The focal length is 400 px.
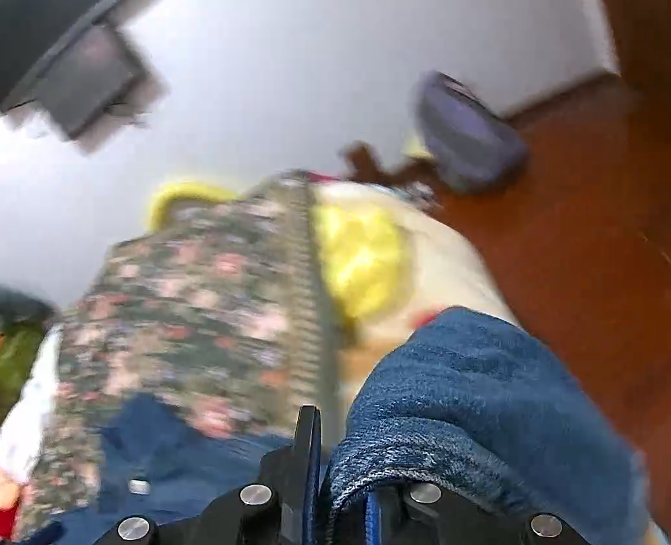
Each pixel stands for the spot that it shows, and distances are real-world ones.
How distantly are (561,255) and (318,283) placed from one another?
850 millimetres

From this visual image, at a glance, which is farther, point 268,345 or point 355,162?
point 355,162

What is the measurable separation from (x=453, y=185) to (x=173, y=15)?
1.213 m

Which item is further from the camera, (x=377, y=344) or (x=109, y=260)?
(x=109, y=260)

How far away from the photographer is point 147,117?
1.317 metres

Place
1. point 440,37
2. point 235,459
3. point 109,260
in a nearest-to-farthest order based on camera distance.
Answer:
point 235,459
point 109,260
point 440,37

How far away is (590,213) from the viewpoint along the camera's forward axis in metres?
1.073

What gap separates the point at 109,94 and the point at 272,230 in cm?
104.8

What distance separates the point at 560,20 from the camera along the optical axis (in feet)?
4.457

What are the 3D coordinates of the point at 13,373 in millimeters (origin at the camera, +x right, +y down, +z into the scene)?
(-1450, 410, 1317)

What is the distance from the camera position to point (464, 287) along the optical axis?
494 millimetres

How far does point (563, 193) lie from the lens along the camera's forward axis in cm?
118.6

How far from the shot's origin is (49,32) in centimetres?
95.7

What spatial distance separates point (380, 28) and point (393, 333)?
4.347ft

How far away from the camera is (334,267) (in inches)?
20.07

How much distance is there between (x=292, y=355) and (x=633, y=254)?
1.008m

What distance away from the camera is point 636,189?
1.037 m

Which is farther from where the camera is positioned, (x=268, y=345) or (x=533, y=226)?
(x=533, y=226)

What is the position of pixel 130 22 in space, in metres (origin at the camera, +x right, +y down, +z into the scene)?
(-0.729, -0.927, 1.095)

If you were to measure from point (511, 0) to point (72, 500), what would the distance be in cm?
212.2

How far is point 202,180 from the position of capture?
4.961ft

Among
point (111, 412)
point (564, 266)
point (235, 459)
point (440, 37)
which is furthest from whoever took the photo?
point (440, 37)

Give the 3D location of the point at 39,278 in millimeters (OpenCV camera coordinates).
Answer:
(-1403, -11, 1517)
